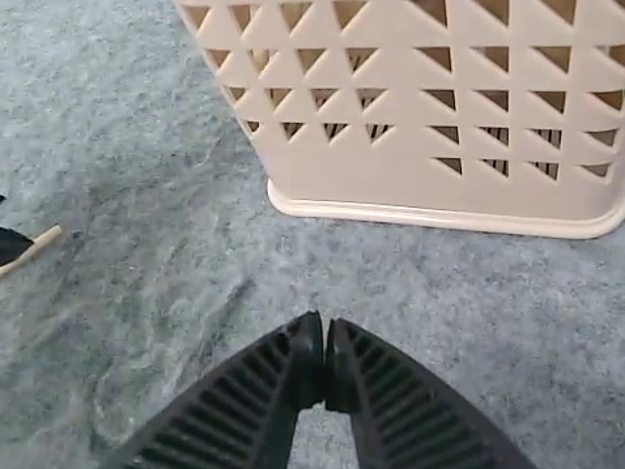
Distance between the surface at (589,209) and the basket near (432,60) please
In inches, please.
About 3.2 in apart.
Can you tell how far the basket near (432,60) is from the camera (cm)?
15.9 cm or so.
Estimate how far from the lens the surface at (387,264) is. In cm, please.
Somewhere near 21.5 cm.
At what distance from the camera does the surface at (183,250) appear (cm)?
The depth is 24.2 cm.
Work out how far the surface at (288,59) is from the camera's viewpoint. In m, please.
Somewhere near 0.174 m.
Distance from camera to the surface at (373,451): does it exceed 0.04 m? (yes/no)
yes
